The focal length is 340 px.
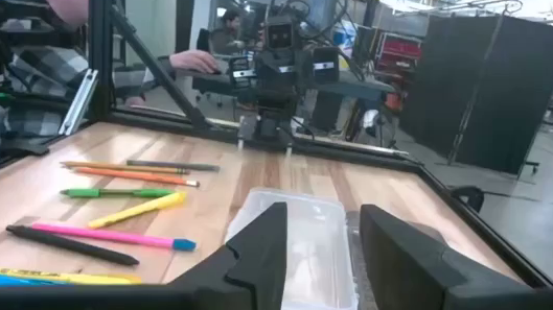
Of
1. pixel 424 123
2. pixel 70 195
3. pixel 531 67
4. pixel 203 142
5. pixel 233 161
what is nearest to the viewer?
pixel 70 195

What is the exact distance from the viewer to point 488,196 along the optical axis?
3.105 m

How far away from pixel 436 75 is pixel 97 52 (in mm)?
4259

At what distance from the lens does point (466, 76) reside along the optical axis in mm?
3675

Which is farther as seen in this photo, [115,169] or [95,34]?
[95,34]

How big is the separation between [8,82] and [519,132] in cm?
436.3

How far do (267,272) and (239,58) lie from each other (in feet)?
1.744

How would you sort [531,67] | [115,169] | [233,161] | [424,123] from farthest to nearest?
[424,123]
[531,67]
[233,161]
[115,169]

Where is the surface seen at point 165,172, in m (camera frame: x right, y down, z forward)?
(-0.179, 0.029, 0.562)

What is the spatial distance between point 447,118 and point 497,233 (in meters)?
3.843

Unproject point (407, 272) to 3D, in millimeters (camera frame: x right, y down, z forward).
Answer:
(28, 25, 71)

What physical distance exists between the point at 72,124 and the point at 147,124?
0.143 metres

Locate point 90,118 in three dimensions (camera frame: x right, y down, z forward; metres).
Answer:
(-0.391, -0.077, 0.732)

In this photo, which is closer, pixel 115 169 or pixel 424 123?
pixel 115 169

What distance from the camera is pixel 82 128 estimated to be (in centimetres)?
68.0

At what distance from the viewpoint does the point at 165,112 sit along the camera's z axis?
0.822m

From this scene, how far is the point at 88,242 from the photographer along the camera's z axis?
369 millimetres

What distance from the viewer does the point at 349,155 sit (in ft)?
2.560

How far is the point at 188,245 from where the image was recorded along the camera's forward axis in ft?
1.246

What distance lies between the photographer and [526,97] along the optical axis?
349.5cm

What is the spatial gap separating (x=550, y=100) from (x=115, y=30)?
427.3cm

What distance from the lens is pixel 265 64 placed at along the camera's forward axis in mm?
553

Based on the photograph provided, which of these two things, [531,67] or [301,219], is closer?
[301,219]
